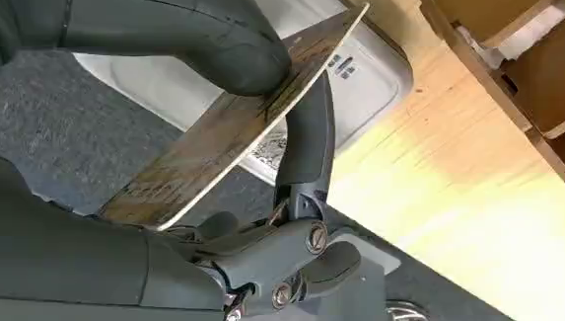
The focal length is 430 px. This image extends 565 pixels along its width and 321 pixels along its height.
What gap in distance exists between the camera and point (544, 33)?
0.143 meters

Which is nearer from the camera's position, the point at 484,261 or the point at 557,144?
the point at 557,144

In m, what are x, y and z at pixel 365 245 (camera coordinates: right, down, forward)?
(0.277, 0.283, 1.450)

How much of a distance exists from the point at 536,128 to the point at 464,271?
0.208 meters

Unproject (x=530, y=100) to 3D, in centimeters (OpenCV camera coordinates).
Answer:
(7.7, -1.9, 13.3)

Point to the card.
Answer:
(238, 125)

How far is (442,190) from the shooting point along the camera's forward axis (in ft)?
0.833

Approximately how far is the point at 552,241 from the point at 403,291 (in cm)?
151.1

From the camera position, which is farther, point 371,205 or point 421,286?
point 421,286

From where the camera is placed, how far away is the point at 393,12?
183 mm

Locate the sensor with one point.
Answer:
(347, 68)

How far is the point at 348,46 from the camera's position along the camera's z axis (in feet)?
0.529

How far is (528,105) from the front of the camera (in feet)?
0.436

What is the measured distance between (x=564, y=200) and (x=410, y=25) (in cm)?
16.0

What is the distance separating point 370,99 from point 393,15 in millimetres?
41

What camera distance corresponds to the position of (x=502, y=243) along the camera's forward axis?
28.6cm

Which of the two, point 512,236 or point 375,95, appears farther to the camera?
point 512,236

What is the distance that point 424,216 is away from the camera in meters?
0.268

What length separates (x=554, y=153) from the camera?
0.399 feet
